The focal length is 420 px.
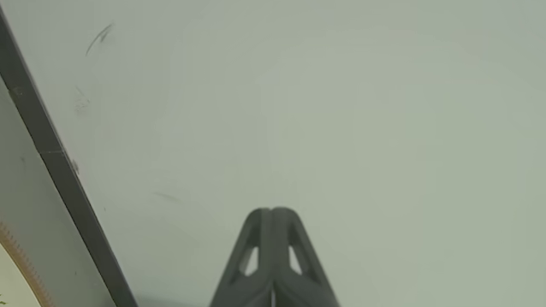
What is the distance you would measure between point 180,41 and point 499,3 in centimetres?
37.8

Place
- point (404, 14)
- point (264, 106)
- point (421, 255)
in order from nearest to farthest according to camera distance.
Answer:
point (404, 14) → point (264, 106) → point (421, 255)

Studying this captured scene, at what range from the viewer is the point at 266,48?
52.7cm

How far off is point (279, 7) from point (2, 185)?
455 millimetres

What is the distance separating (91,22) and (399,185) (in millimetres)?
474

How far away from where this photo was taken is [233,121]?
589 mm

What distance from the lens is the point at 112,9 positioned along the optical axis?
0.523 m

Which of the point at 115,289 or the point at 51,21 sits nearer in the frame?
the point at 51,21

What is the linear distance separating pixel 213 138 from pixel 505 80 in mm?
390

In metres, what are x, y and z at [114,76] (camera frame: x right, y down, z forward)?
(-0.216, -0.105, 0.572)

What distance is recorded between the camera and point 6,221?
0.587m

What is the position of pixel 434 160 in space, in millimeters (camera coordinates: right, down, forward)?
(226, 10, 577)

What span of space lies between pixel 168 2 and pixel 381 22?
25.7cm

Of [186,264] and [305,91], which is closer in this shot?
[305,91]

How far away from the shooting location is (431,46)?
1.625ft

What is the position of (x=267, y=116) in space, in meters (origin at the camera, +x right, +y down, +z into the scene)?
(-0.006, -0.050, 0.577)

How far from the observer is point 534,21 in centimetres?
45.7

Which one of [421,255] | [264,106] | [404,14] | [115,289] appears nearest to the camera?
[404,14]

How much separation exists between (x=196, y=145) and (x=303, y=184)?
6.69 inches

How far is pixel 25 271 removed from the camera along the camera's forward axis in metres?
0.432

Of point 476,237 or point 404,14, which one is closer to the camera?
point 404,14

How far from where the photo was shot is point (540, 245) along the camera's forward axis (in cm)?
62.4

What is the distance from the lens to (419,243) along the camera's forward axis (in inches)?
25.97
